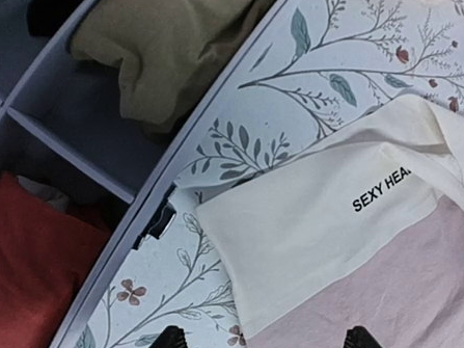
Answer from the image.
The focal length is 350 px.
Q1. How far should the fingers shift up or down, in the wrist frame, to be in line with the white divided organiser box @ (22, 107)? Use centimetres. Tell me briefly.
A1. 5.9 centimetres up in the tool frame.

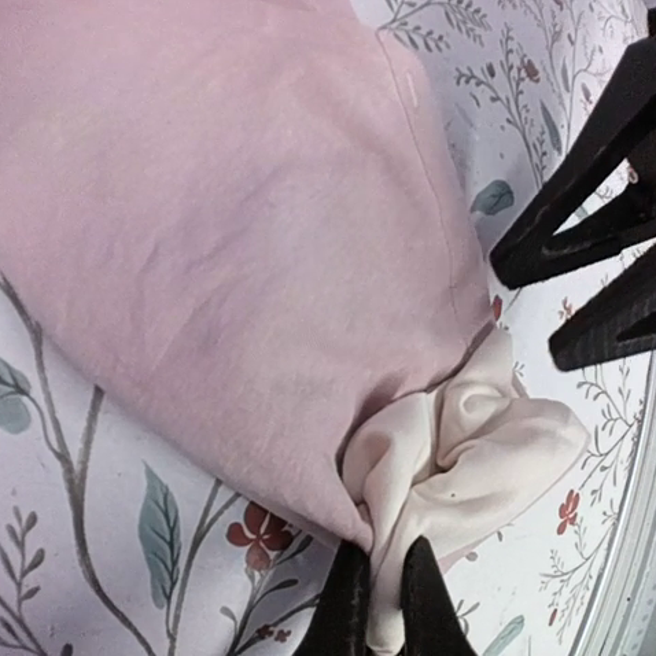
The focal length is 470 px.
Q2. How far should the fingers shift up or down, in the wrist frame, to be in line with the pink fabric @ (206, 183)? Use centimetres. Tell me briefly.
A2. 7.6 centimetres up in the tool frame.

